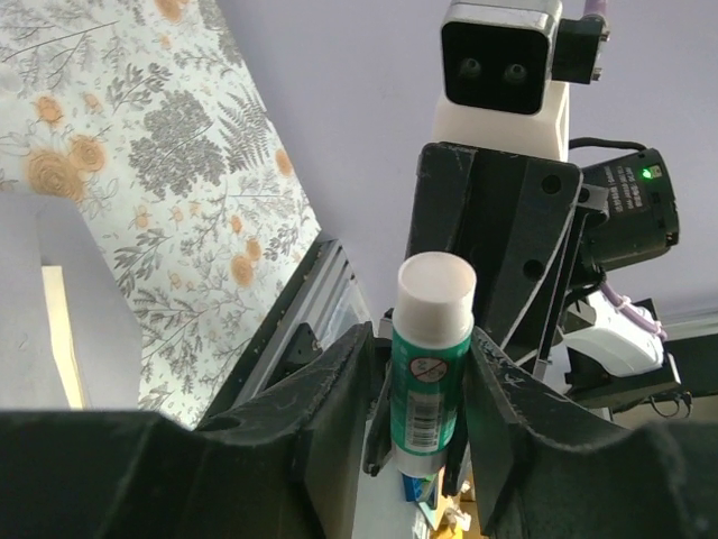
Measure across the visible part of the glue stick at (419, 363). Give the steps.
Real size ≈ 1.8 cm
Edge pixels: (391, 362), (462, 366)
Size in pixels = √((462 - 391)² + (366 - 362)²) = 71 px
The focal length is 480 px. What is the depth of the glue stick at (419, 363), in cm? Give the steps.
Distance from the camera = focal length · real size / size in pixels = 480 · 1.8 / 71 = 12.2 cm
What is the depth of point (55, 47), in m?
0.38
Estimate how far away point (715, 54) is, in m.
0.61
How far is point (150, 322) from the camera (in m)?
0.42
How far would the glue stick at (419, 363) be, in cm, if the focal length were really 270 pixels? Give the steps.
Distance from the camera = focal length · real size / size in pixels = 270 · 1.8 / 71 = 6.8 cm
